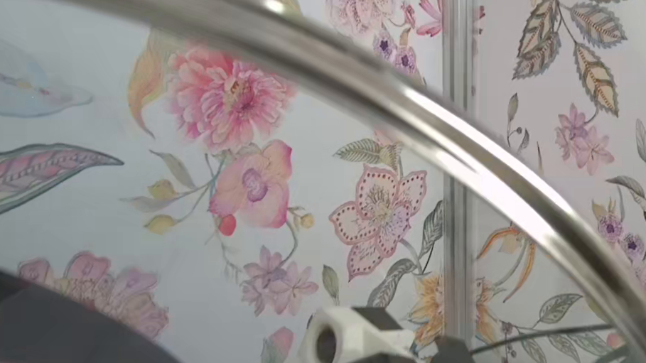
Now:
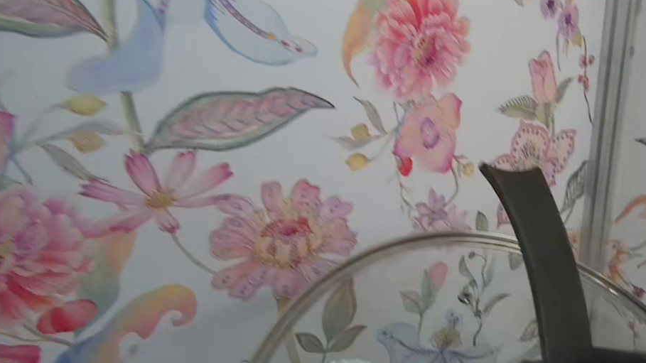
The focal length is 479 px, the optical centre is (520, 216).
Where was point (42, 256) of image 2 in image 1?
out of view
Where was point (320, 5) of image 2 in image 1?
[94, 46]
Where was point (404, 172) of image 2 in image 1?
[225, 231]
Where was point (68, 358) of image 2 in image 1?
out of view
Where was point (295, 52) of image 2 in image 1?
[61, 102]
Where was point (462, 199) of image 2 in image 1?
[303, 254]
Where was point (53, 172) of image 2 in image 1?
out of view
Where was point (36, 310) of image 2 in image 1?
out of view
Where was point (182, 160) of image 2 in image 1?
out of view
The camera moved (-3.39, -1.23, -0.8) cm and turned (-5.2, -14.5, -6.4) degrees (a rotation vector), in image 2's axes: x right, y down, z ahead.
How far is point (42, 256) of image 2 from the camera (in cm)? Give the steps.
In image 1: out of view, so can't triangulate
Estimated depth ≈ 38.6 cm
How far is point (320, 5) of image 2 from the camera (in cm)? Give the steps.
In image 1: (94, 46)
Lens distortion: small, but non-square pixels can throw off triangulation
Estimated depth ≈ 46.4 cm
